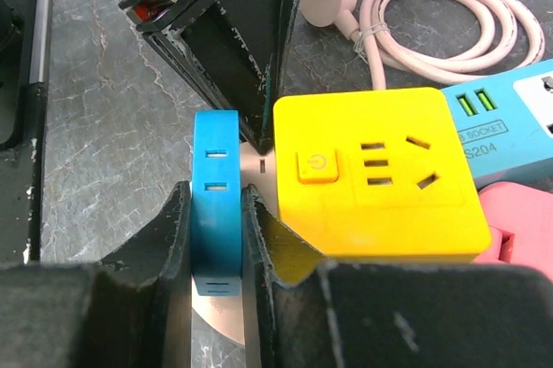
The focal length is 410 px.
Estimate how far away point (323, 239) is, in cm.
11.8
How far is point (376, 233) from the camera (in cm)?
11.7
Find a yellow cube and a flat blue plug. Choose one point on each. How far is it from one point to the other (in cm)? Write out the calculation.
Yellow cube: at (371, 181), depth ≈ 12.5 cm
Flat blue plug: at (216, 172), depth ≈ 13.2 cm
Offset in the image plane ≈ 4.8 cm
Depth offset = 13.2 − 12.5 = 0.7 cm
Straight-line distance = √(offset in the image plane² + depth offset²) = √(4.8² + 0.7²) = 4.9 cm
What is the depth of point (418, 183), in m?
0.123
